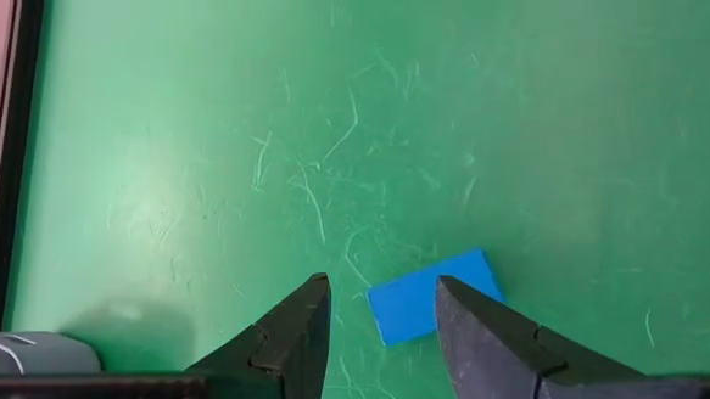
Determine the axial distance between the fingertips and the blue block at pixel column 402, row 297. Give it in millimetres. 71 millimetres
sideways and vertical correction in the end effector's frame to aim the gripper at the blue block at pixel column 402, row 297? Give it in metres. right: 0.016 metres and down: 0.045 metres
